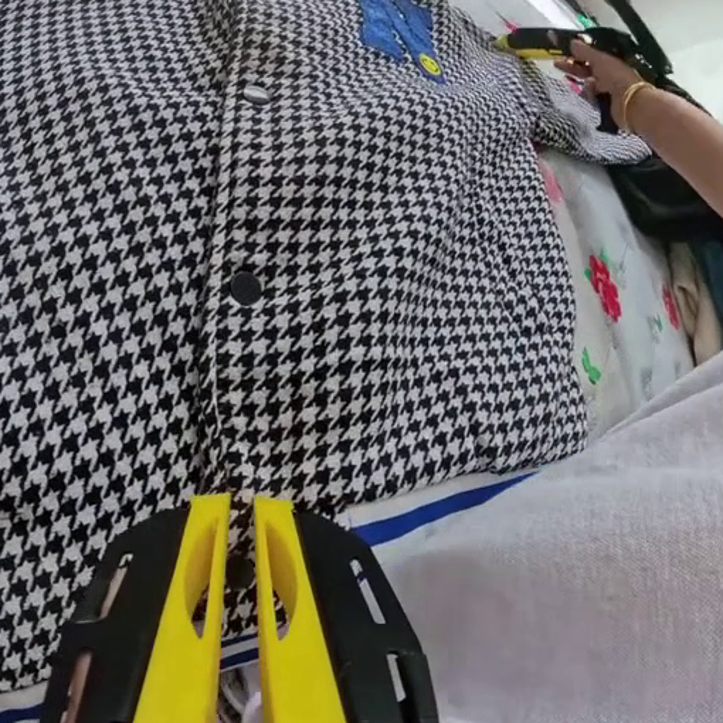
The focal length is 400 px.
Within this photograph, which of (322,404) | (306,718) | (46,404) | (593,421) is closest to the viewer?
(306,718)

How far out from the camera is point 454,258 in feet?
0.932

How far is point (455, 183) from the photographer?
289mm

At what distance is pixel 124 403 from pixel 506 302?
0.856 ft

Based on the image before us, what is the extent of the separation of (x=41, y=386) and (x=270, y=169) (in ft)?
0.534

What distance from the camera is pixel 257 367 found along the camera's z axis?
0.193m

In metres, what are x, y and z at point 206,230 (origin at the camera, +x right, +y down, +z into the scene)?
(-0.078, -0.075, 0.206)

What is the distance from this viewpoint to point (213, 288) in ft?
0.641

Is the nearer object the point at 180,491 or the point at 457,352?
the point at 180,491

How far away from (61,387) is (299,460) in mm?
122

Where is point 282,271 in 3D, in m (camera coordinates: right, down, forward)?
(-0.039, -0.048, 0.212)

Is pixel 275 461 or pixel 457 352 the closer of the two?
pixel 275 461

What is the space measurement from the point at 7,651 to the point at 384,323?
262mm

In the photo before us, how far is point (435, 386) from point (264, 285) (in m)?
0.115

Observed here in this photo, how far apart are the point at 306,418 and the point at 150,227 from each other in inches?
5.08

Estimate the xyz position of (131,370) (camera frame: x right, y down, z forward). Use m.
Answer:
(-0.105, -0.001, 0.167)

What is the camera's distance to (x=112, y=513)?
0.466ft

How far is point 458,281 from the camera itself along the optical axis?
28.3 centimetres

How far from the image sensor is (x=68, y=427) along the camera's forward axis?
14.2cm

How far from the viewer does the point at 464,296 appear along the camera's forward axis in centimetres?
28.2

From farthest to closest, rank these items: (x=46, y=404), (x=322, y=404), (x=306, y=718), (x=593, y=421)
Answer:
(x=593, y=421) → (x=322, y=404) → (x=46, y=404) → (x=306, y=718)

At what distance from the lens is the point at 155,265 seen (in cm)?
18.6

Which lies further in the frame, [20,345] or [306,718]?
[20,345]
